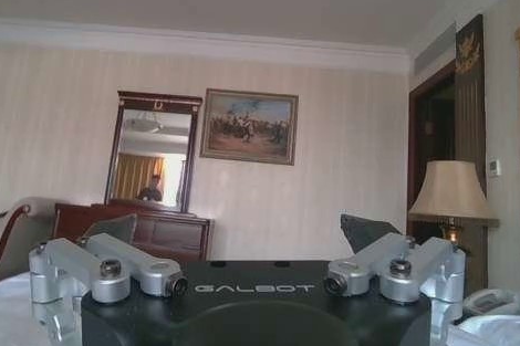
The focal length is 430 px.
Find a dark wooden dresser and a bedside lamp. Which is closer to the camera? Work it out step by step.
Dark wooden dresser: at (168, 233), depth ≈ 302.6 cm
Bedside lamp: at (450, 198), depth ≈ 211.2 cm
Depths: 211.2 < 302.6
Answer: bedside lamp
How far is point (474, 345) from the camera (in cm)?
78.2
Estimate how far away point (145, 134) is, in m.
3.605
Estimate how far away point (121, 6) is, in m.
3.381
